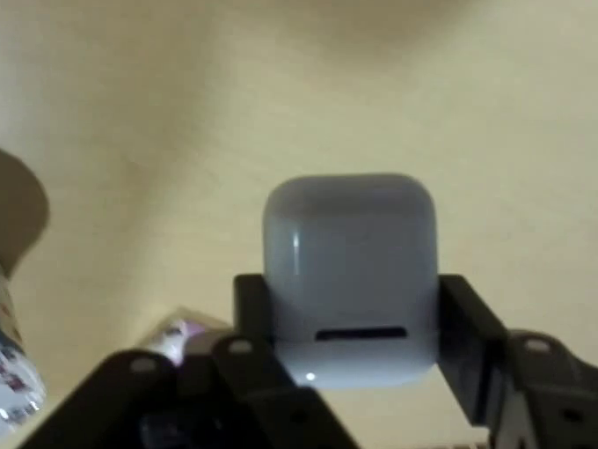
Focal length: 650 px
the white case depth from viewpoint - 6 inches
